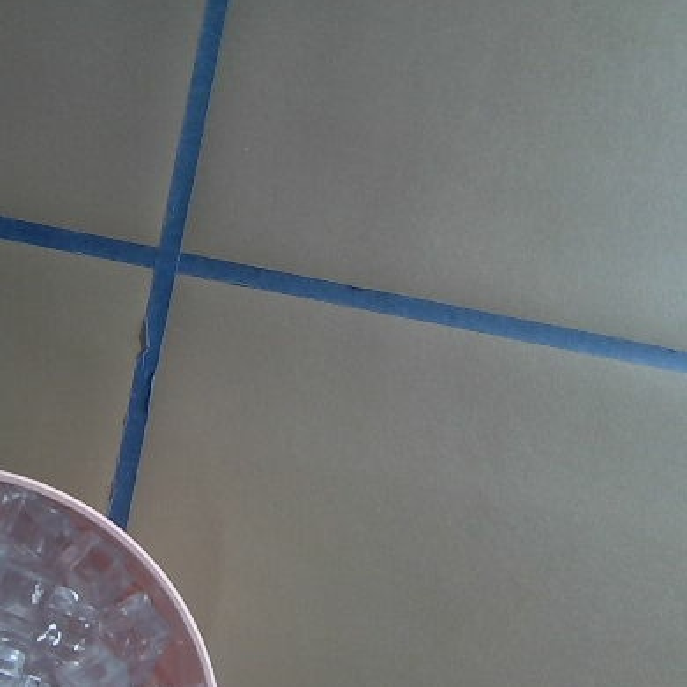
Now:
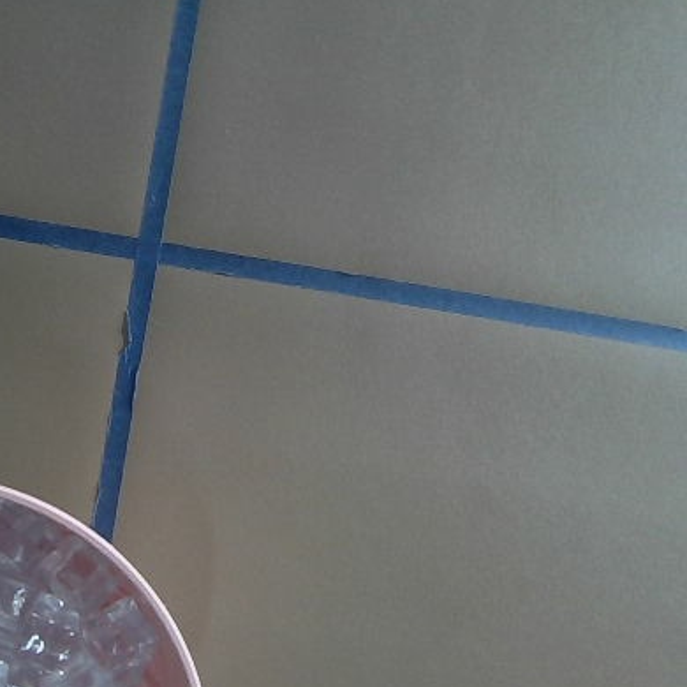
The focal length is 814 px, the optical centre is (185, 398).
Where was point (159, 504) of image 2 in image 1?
[171, 505]
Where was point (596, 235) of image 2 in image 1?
[596, 257]
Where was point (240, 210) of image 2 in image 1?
[256, 224]
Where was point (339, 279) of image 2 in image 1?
[349, 292]
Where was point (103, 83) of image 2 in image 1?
[128, 99]
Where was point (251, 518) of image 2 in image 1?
[259, 521]
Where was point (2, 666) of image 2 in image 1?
[19, 656]
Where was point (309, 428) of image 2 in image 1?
[317, 436]
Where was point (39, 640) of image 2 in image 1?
[57, 630]
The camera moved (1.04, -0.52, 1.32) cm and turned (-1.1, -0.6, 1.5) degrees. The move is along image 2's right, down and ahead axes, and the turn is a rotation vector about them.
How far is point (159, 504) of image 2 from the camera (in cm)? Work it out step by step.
Same point in image 1: (171, 505)
Lens distortion: small
Corrected for the turn = (171, 505) rotated by (1.1, 0.6, -1.5) degrees = (182, 489)
Disparity in x = 182 − 159 = 23 px
Pixels from centre = 182 − 185 = -3 px
Depth = (focal length × move right − pixels from centre × move ahead) / disparity = (814 × 1.04 − (-3) × 1.32) / 23 = (846.56 − (-3.96)) / 23 = 850.52 / 23 = 37.0 cm
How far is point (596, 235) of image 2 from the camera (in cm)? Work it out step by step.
Same point in image 1: (596, 257)
Lens distortion: small
Corrected for the turn = (596, 257) rotated by (1.1, 0.6, -1.5) degrees = (604, 229)
Disparity in x = 604 − 596 = 8 px, too small to triangulate
Depth ≈ 37.3 cm
